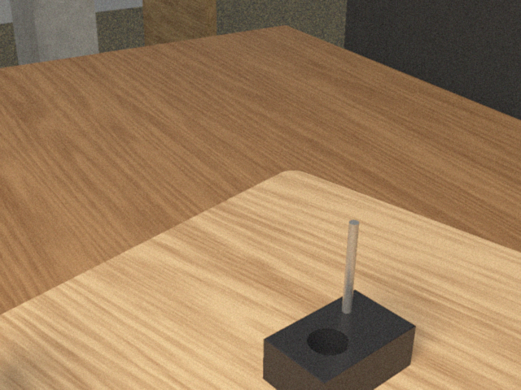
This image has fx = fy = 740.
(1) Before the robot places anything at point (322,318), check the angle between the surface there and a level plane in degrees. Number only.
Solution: 0
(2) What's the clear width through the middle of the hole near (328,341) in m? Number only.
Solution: 0.02
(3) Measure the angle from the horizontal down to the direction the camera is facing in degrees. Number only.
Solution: 28
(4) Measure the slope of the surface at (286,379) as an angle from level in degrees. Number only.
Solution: 90
